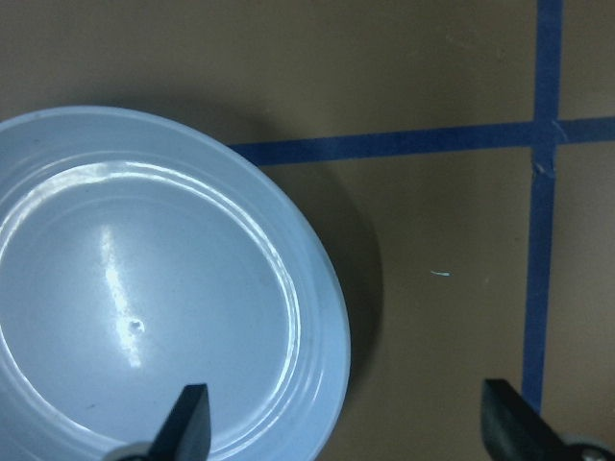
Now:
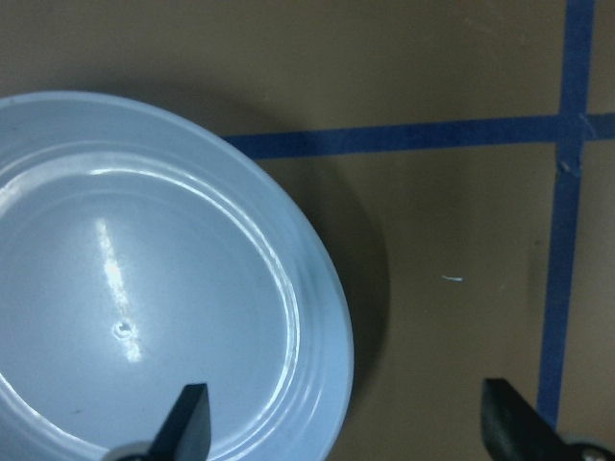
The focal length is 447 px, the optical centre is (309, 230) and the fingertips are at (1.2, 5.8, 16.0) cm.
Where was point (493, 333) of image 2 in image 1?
[480, 325]
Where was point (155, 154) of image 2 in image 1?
[165, 161]
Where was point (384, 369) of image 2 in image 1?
[379, 359]
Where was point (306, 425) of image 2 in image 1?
[307, 414]
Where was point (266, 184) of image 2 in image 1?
[269, 189]
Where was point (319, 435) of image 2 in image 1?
[319, 422]
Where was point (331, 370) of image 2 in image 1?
[330, 361]
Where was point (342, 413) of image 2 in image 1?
[340, 401]
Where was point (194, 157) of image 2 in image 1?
[202, 164]
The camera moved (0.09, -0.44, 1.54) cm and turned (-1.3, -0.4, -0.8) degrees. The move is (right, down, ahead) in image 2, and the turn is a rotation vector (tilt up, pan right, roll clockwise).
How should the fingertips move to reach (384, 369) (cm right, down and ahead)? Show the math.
Match in image 1: (379, 359)
Lens distortion: small
With the camera's turn undone = (379, 359) rotated by (1.3, 0.4, 0.8) degrees = (380, 349)
Disparity in y = 349 - 369 = -20 px
Pixels from centre = 349 - 230 = 119 px
Depth = (focal length * move down - pixels from centre * move ahead) / disparity = (447 * (-0.44) - 119 * 1.54) / (-20) = (-196.68 - 183.26) / (-20) = -379.94 / (-20) = 19.0 cm
Right of the camera = (x - centre x) * depth / focal length = (384 - 309) * 19.0 / 447 = 3.2 cm
Down from the camera = (y - centre y) * depth / focal length = (369 - 230) * 19.0 / 447 = 5.9 cm
From the fingertips = (right, down, depth) - fingertips = (3.2, 5.9, 19.0) - (1.2, 5.8, 16.0) = (2.0, 0.1, 3.0) cm
Would the fingertips close on that exact spot? no
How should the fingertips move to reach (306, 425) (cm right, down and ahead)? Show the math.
Match in image 1: (307, 414)
Lens distortion: small
With the camera's turn undone = (307, 414) rotated by (1.3, 0.4, 0.8) degrees = (308, 402)
Disparity in y = 402 - 425 = -23 px
Pixels from centre = 402 - 230 = 172 px
Depth = (focal length * move down - pixels from centre * move ahead) / disparity = (447 * (-0.44) - 172 * 1.54) / (-23) = (-196.68 - 264.88) / (-23) = -461.56 / (-23) = 20.1 cm
Right of the camera = (x - centre x) * depth / focal length = (306 - 309) * 20.1 / 447 = -0.1 cm
Down from the camera = (y - centre y) * depth / focal length = (425 - 230) * 20.1 / 447 = 8.8 cm
From the fingertips = (right, down, depth) - fingertips = (-0.1, 8.8, 20.1) - (1.2, 5.8, 16.0) = (-1.3, 3.0, 4.1) cm
Would the fingertips close on that exact spot? no
